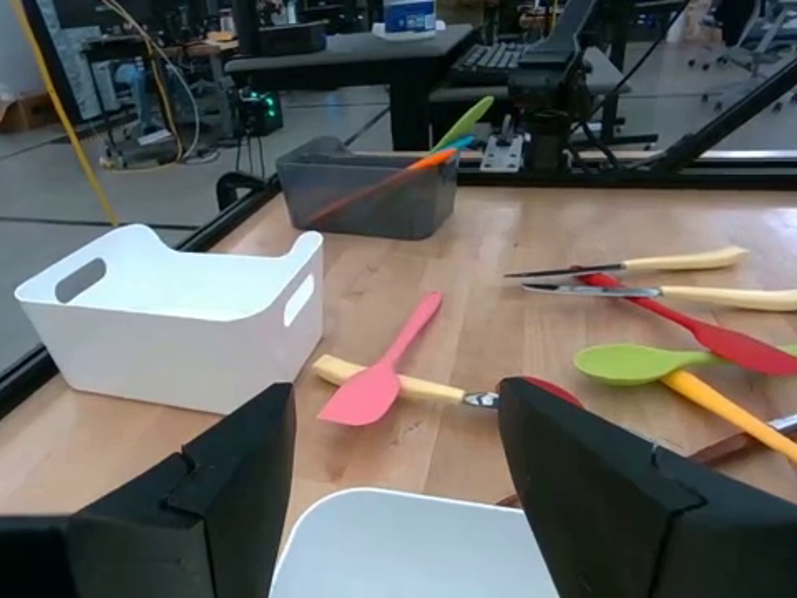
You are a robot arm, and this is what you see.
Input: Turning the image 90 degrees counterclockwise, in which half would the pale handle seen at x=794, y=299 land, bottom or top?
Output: top
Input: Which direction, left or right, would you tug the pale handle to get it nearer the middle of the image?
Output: left
